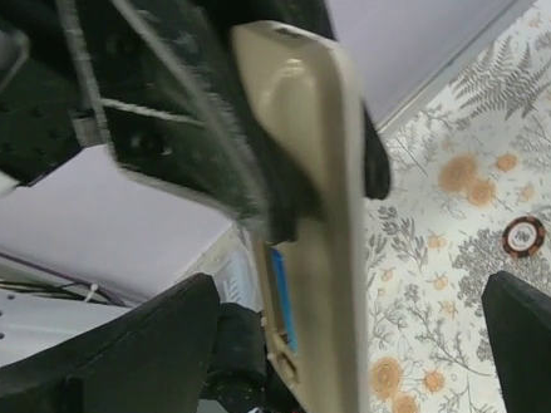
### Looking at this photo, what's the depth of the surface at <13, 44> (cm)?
roughly 26.6 cm

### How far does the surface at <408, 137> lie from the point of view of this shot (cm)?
roughly 63.3 cm

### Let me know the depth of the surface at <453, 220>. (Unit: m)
roughly 0.529 m

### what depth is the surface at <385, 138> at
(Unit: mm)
roughly 661 mm

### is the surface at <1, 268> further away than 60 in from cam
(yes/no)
no

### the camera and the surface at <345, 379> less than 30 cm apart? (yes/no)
yes

